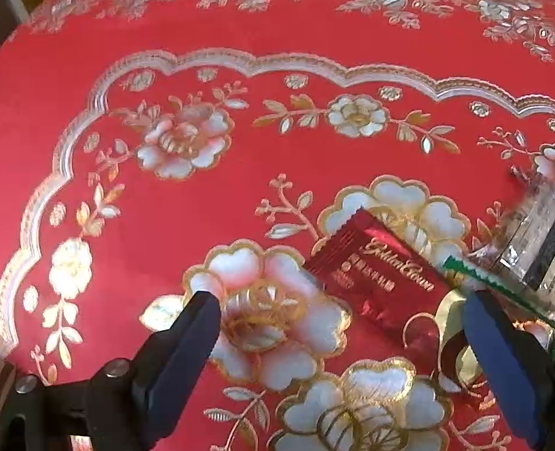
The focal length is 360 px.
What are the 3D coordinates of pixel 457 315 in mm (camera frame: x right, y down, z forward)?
(61, 32, 108)

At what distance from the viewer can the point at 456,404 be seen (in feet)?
0.35

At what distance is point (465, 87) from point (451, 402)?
0.518 ft

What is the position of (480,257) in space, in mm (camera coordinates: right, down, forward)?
(71, 12, 111)

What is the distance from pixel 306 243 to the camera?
13.8 cm

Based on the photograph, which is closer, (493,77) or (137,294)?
(137,294)

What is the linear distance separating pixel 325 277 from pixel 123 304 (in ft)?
0.27

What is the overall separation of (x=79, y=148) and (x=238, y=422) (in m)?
0.16

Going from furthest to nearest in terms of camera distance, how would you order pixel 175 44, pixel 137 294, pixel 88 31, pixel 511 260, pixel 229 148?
pixel 88 31
pixel 175 44
pixel 229 148
pixel 137 294
pixel 511 260

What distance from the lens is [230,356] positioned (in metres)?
0.12

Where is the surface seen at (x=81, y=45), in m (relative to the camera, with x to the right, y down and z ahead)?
(-0.161, -0.134, 0.223)

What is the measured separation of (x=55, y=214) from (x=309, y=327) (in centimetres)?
13.7

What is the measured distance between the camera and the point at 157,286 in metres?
0.14

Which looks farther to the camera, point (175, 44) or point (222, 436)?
point (175, 44)

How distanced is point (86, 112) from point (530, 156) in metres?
0.25

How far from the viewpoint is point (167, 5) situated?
22.8 centimetres

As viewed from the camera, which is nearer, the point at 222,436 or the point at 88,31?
the point at 222,436

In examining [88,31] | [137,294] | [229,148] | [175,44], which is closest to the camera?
[137,294]

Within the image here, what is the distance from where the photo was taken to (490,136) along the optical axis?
15.0 centimetres

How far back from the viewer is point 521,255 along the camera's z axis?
10.3 cm

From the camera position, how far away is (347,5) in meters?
0.20

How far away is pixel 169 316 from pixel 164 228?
0.04m

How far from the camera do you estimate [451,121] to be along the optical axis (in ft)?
0.51
